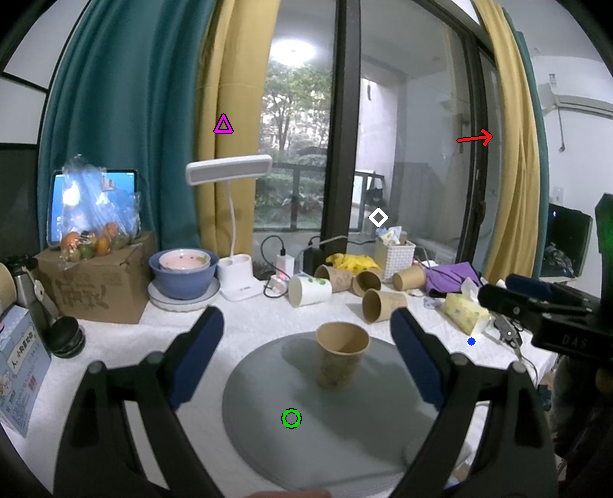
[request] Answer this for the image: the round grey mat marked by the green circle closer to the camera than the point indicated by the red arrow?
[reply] yes
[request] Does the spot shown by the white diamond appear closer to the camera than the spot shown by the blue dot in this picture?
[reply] no
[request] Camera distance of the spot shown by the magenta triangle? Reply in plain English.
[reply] Approximately 0.43 meters.
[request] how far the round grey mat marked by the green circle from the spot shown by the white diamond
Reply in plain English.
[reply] 0.73 meters or so.
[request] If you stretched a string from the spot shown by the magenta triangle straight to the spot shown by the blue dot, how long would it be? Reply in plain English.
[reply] Looks like 0.70 meters.
